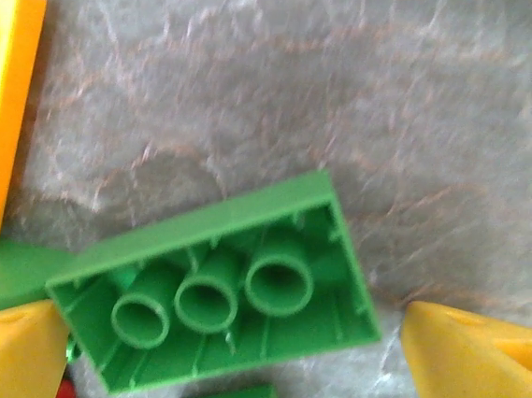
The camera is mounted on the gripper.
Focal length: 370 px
[request] Relative to the gripper, where exactly is the green brick at (200, 305): left/right, above/below, ahead/behind?
[reply] Left: 0.8 centimetres, up: 1.1 centimetres and back: 0.7 centimetres.
